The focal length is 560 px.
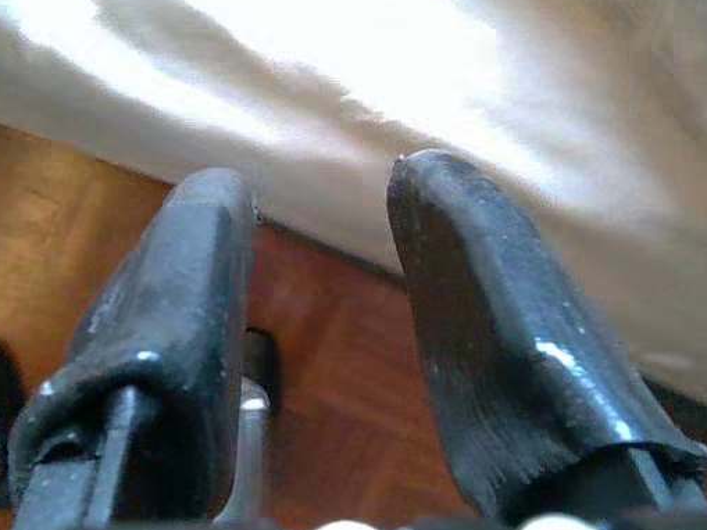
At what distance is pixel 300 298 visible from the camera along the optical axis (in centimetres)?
74.1

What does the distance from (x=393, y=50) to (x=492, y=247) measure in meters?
0.205

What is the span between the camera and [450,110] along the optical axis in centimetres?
25.6

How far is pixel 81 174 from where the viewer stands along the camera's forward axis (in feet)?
2.217

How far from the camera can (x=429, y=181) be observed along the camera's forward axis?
0.267 ft

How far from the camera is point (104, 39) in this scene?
0.260m

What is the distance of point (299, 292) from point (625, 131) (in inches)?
21.13

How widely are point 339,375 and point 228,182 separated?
0.683m

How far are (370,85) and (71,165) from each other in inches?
21.81

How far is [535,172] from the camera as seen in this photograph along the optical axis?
0.261m

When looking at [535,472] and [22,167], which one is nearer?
[535,472]

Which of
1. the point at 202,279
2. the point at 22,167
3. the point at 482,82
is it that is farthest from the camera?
the point at 22,167

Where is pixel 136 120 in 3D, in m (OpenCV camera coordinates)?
(-0.114, -0.076, 0.285)

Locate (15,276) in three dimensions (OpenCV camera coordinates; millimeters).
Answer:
(-429, 15, 679)

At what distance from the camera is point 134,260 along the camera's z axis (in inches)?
2.51

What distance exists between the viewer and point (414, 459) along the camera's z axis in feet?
2.442

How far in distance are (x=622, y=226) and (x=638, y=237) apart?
0.034ft

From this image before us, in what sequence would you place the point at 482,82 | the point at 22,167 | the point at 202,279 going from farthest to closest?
1. the point at 22,167
2. the point at 482,82
3. the point at 202,279

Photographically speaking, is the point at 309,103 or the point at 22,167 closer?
the point at 309,103

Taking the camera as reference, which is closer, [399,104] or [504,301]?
[504,301]

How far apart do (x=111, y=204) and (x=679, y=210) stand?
2.000ft

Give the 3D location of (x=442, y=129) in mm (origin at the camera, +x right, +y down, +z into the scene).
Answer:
(41, -63, 260)

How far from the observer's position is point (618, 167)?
256 millimetres
